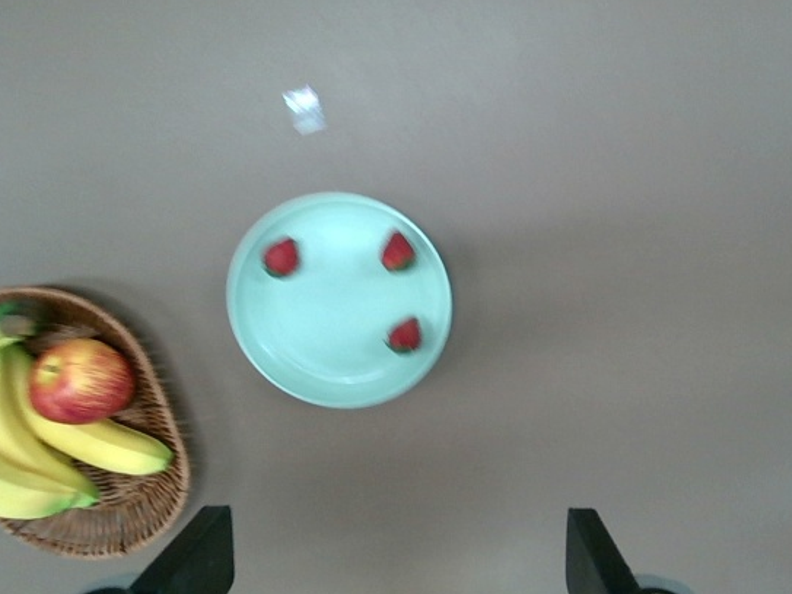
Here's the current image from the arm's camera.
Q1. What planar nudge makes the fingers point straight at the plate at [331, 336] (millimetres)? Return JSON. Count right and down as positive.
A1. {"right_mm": -90, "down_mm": 0}

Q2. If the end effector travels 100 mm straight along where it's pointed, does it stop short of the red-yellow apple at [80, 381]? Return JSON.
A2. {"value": true}

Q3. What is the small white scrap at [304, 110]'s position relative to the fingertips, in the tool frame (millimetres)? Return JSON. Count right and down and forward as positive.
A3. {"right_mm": -105, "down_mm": -201, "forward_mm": 338}

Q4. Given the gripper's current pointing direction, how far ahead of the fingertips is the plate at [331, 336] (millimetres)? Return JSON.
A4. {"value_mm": 372}

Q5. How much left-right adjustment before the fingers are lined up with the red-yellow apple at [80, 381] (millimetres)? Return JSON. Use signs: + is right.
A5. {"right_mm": -295}

